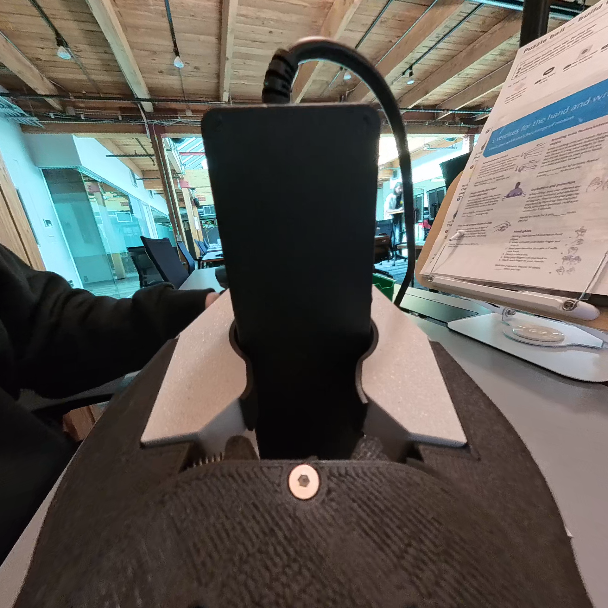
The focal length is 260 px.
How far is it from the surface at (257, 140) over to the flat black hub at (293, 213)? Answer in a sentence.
The vector from the surface at (257, 140) to the flat black hub at (293, 213) has a length of 0.02m.
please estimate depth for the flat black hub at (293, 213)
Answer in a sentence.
From the viewpoint of this photo, the flat black hub at (293, 213) is 0.07m away.
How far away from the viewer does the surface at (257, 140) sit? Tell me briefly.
From the lens, the surface at (257, 140) is about 0.06m away.
